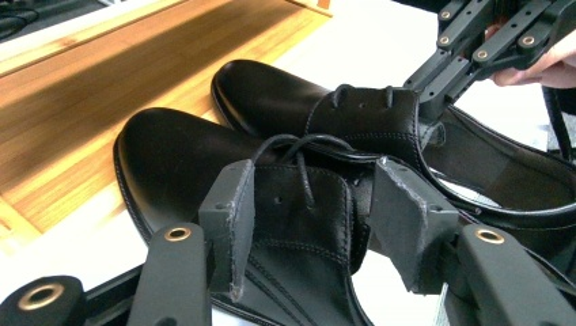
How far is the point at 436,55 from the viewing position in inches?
7.49

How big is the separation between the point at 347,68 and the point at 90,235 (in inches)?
12.22

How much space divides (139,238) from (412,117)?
195 mm

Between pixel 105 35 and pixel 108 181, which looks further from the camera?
pixel 105 35

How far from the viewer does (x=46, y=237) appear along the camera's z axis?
201mm

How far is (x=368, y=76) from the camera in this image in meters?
0.35

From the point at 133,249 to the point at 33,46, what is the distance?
28.2 centimetres

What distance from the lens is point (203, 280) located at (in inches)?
2.14

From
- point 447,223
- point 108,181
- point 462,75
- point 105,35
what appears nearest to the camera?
point 447,223

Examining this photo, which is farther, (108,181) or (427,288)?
(108,181)

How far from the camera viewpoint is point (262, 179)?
0.430 ft

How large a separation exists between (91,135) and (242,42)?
20.4cm

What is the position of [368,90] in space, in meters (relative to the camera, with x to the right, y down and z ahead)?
(0.050, -0.045, 0.182)

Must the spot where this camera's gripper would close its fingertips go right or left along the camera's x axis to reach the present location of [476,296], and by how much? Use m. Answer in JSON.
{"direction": "right", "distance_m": 0.026}

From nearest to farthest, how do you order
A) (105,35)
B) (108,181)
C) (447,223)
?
(447,223), (108,181), (105,35)

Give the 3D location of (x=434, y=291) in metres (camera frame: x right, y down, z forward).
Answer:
(0.038, 0.033, 0.076)

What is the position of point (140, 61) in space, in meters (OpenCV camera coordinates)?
(-0.164, -0.113, 0.326)

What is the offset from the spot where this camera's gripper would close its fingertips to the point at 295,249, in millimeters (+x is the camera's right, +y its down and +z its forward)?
(-6, 30, 14)

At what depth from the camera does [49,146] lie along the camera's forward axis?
0.24 metres

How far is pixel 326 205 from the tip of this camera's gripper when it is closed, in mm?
17

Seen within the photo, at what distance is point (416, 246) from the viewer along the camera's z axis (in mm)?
75

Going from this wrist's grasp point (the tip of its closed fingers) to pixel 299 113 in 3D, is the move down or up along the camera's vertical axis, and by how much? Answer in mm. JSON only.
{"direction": "up", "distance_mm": 44}

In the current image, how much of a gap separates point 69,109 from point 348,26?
0.36m

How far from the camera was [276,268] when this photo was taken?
132mm

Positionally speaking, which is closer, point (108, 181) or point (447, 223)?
point (447, 223)

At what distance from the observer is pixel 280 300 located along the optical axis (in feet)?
0.44
